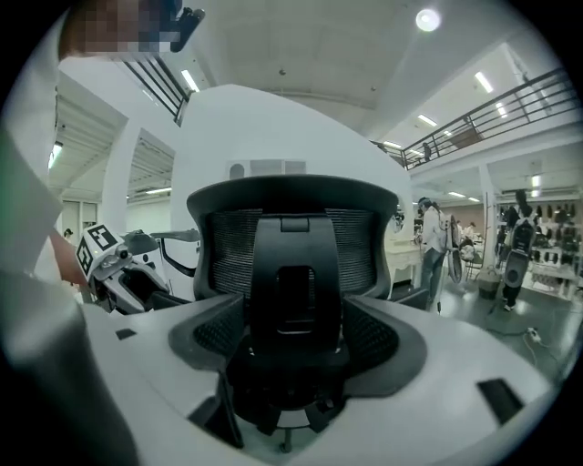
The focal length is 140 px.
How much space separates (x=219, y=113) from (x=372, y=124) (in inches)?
253.67

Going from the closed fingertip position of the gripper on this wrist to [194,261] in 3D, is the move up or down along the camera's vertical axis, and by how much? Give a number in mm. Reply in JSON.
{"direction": "down", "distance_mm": 313}

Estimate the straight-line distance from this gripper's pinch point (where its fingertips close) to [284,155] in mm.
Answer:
1901

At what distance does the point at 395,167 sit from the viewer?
6.564ft

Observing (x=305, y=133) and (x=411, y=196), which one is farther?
(x=411, y=196)

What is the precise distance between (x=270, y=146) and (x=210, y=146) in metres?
0.886

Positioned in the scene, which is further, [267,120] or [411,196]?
[411,196]

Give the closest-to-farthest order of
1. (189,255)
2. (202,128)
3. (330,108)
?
(189,255) < (202,128) < (330,108)

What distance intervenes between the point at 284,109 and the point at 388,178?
6.613ft

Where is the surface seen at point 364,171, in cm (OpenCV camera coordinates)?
(110.7, -87.7, 187.3)

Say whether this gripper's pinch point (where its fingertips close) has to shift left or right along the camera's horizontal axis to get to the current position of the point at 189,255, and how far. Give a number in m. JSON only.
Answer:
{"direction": "left", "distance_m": 1.106}

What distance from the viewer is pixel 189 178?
5.471 ft

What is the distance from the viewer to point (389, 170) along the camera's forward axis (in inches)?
77.57

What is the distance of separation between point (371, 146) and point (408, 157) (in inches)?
156.81

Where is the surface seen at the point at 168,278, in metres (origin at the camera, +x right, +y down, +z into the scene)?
(-1.291, 0.514, 1.088)

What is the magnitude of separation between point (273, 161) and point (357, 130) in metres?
6.387

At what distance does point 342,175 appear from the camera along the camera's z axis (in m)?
1.808

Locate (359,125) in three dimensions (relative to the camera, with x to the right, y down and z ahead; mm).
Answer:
(3124, -4849, 5139)

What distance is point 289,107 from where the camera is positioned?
1.735 m

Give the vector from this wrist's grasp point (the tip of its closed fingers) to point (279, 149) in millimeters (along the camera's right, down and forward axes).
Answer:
(-172, -1116, 1585)

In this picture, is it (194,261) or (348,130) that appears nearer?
(194,261)

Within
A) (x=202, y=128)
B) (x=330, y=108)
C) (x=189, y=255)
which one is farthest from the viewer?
(x=330, y=108)

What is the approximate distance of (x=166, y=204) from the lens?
3474 mm

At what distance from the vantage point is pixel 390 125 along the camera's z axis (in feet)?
14.186

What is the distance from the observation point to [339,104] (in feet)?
14.338

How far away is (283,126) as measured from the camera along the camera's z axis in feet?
5.575

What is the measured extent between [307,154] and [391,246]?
1865 millimetres
